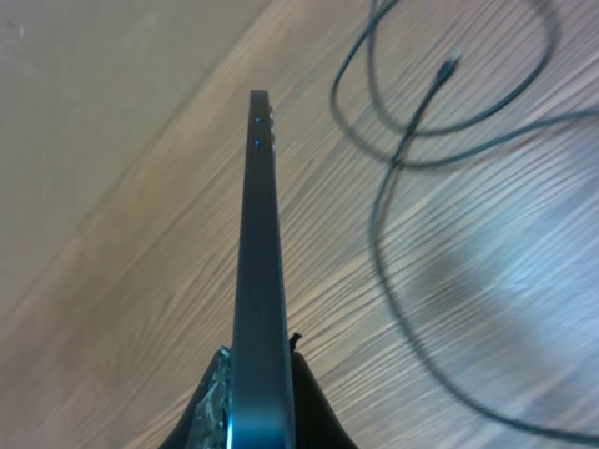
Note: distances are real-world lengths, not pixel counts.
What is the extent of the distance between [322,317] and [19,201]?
0.516m

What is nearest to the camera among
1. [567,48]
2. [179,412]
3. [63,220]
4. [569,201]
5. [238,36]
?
[569,201]

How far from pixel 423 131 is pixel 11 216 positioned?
0.618 meters

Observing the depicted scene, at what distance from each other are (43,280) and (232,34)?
565 millimetres

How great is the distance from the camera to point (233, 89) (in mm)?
552

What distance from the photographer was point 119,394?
1.736ft

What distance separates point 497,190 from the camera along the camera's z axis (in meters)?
0.337

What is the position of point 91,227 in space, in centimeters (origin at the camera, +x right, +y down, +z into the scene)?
(-35.8, 0.5, 67.3)

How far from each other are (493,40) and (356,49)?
14.0cm

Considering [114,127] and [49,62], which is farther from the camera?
[114,127]

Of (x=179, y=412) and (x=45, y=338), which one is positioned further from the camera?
(x=45, y=338)

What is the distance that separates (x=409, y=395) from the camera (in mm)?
333

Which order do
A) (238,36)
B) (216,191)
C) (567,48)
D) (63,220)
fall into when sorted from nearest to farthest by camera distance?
(567,48) → (216,191) → (238,36) → (63,220)

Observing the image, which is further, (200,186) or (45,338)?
(45,338)

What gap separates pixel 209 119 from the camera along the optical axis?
0.566 metres

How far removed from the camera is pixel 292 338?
1.322 ft

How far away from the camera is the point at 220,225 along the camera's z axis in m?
0.501

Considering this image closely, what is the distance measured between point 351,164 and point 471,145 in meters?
0.113

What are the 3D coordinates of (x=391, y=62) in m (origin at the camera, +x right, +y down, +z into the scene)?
(0.094, -0.166, 0.422)

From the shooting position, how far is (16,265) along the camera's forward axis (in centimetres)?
68.2

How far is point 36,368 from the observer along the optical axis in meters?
0.664

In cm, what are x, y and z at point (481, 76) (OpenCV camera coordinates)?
(16.0, -13.1, 36.7)

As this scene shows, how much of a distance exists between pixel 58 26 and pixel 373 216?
42.9cm
